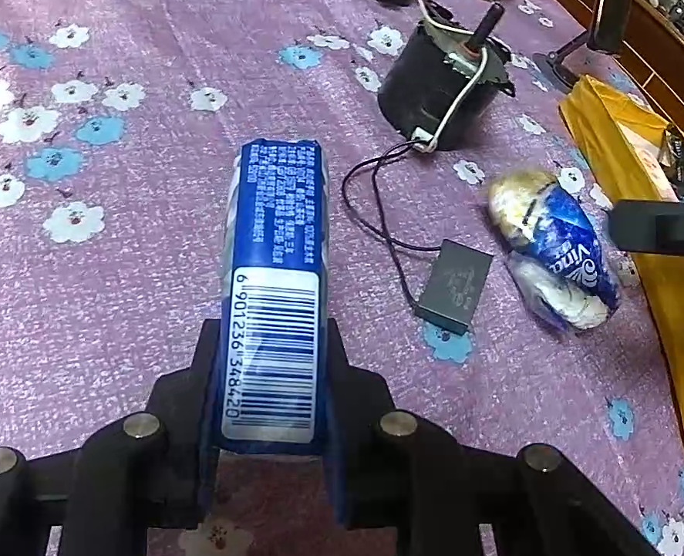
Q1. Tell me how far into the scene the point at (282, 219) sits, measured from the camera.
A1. 10.2cm.

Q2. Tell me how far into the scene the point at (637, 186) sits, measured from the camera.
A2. 27.9cm.

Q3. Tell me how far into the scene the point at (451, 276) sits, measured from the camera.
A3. 18.5cm.

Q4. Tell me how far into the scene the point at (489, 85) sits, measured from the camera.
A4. 22.2cm.

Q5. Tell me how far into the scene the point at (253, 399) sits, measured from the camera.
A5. 8.9cm.

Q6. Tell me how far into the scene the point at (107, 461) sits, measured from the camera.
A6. 6.8cm.

